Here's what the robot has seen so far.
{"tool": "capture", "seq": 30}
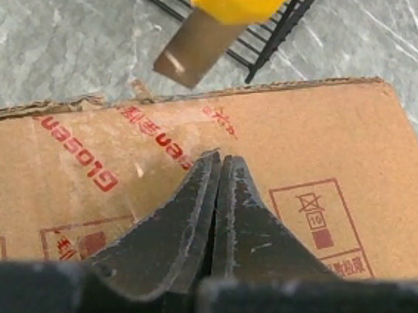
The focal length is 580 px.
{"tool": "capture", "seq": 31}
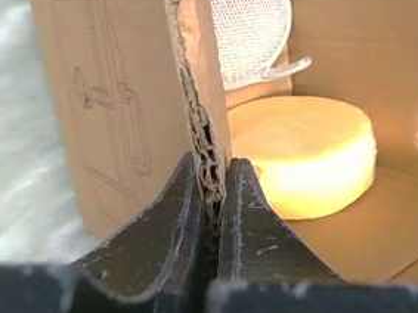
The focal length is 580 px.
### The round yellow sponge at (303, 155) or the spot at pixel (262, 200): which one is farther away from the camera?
The round yellow sponge at (303, 155).

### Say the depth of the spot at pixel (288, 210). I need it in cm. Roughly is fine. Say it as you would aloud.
Thirty-three centimetres.

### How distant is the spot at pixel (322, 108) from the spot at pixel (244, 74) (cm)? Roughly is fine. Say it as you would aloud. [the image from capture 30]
Thirty-three centimetres.

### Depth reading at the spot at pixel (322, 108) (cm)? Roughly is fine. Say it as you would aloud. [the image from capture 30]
Seventeen centimetres.

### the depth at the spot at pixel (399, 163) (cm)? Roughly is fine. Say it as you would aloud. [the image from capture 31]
Thirty-six centimetres.

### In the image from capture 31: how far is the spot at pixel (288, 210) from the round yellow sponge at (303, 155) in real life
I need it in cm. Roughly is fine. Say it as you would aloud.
Three centimetres.

